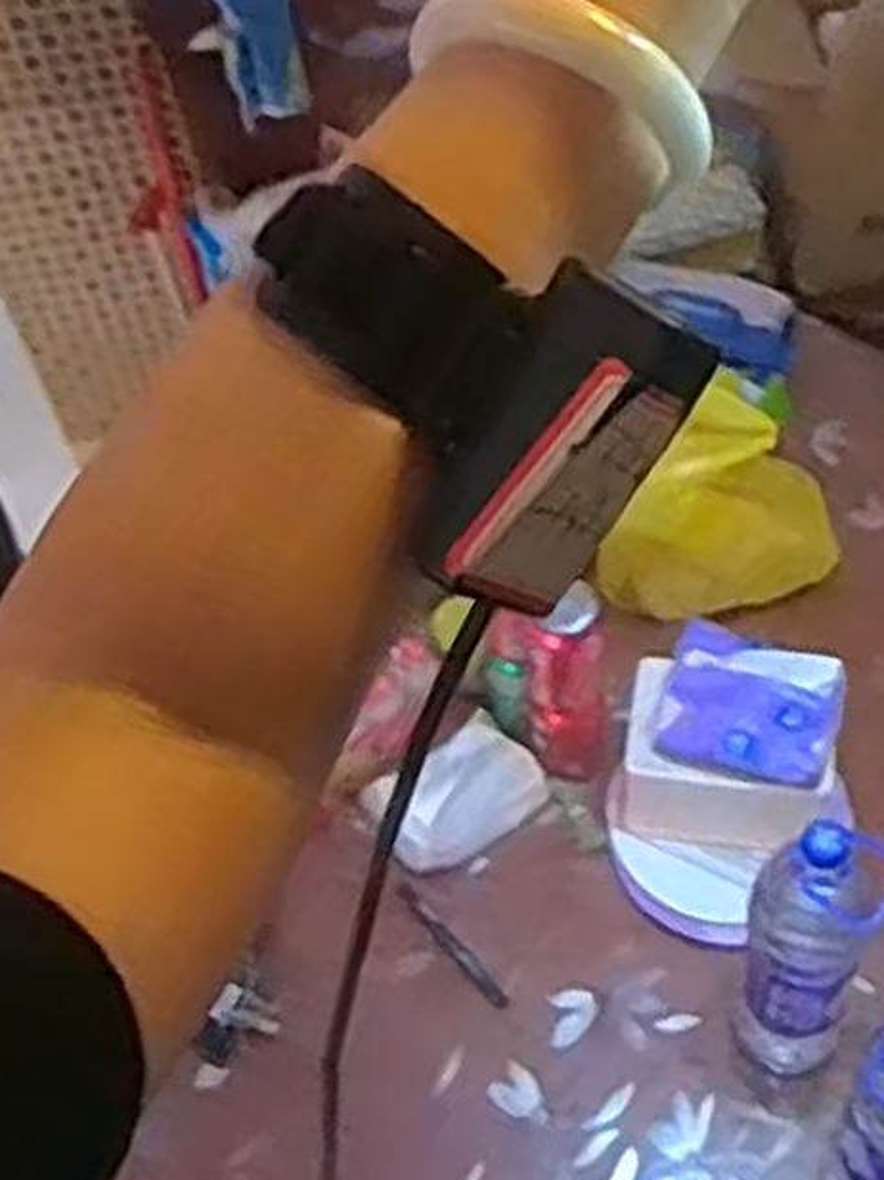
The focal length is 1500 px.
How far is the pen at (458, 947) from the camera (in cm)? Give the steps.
Edges: (396, 887), (508, 1007)
Real size parallel to the image plane ≈ 13.9 cm
Size in pixels = √((508 - 396)² + (1007 - 887)²) = 164 px
Depth = focal length · real size / size in pixels = 1500 · 13.9 / 164 = 127.1 cm
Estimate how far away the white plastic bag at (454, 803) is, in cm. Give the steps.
Edges: (395, 856), (537, 761)
Real size parallel to the image plane ≈ 14.8 cm
Size in pixels = √((537 - 395)² + (856 - 761)²) = 171 px
Depth = focal length · real size / size in pixels = 1500 · 14.8 / 171 = 129.8 cm
